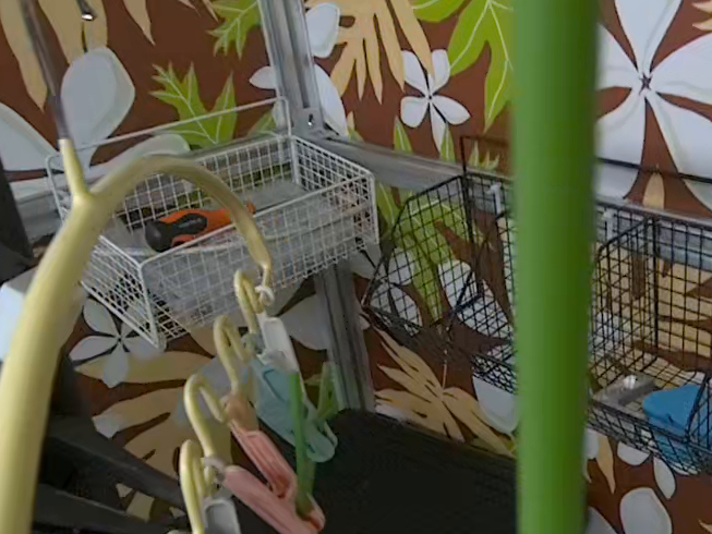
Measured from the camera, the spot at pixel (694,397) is 20.0 inches away.
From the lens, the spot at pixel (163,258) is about 29.1 inches away.
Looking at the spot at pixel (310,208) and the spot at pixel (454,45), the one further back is the spot at pixel (310,208).
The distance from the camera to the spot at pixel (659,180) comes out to 22.4 inches.
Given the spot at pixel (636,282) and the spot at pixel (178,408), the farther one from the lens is the spot at pixel (178,408).
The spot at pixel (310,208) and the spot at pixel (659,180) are 15.2 inches apart.
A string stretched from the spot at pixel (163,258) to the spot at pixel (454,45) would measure 12.9 inches.
